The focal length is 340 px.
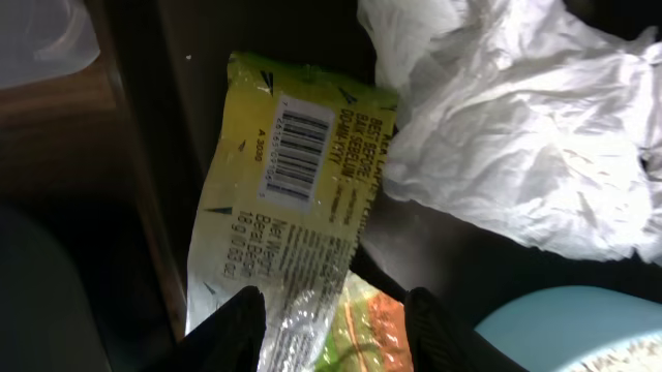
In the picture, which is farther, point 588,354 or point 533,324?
point 533,324

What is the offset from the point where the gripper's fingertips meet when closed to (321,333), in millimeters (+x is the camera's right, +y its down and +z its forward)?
(-3, 12, 9)

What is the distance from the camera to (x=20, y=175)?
117mm

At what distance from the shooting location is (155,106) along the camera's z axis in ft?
0.375

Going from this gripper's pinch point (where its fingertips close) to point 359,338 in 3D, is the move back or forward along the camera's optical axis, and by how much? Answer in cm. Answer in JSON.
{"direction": "forward", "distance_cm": 2.4}

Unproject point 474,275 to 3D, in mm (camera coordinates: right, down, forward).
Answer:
(55, 34, 130)

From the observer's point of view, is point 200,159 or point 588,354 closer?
point 588,354

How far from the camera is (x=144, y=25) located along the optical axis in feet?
0.358

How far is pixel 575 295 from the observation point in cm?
12.0

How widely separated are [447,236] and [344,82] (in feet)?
0.224

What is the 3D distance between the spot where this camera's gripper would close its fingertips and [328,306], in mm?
9

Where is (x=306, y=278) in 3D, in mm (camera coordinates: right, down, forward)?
(-8, 28, 102)

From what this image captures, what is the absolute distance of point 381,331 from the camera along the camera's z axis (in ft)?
0.397

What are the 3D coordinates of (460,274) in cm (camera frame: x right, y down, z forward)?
(4.9, 3.4, 13.0)

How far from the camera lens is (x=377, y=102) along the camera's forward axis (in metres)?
0.104

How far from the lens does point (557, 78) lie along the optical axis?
0.331 ft

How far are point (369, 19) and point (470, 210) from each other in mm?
69

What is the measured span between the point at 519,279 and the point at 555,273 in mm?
15

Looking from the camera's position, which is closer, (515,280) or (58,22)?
(58,22)

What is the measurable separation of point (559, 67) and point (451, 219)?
60 mm

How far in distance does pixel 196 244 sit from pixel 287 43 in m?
0.072

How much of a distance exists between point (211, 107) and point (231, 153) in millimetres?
23

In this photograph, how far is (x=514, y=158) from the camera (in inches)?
4.03

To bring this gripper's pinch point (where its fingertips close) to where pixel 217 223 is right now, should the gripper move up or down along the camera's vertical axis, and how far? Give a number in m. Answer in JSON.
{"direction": "up", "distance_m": 0.022}

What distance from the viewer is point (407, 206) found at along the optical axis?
12.5cm
